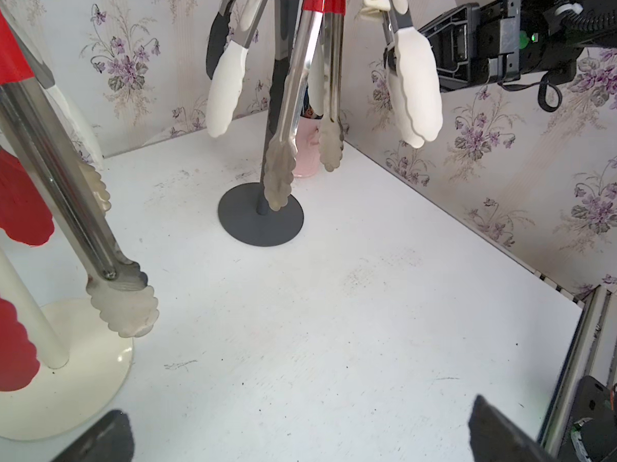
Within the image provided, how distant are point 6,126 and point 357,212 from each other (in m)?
0.51

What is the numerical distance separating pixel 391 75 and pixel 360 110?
22.11 inches

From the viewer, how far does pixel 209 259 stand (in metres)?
0.48

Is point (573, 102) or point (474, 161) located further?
point (474, 161)

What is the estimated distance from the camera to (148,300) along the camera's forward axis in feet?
0.84

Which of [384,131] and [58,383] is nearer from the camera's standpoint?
[58,383]

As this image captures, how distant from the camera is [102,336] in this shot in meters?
0.38

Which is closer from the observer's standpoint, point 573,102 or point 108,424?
point 108,424

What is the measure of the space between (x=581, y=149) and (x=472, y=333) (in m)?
0.35

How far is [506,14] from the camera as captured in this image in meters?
0.29

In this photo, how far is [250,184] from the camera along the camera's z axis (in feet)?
1.97

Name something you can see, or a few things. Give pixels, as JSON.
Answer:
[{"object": "pink cup", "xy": [303, 162]}]

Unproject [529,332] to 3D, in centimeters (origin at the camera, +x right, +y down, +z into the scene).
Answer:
(33.1, 14.3, 52.2)

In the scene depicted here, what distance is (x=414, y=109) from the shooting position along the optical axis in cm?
29.0

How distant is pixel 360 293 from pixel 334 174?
0.27 metres

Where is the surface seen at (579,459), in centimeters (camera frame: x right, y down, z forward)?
(30.7, 24.2, 39.5)

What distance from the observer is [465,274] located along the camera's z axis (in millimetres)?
574

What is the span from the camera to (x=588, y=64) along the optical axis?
20.97 inches
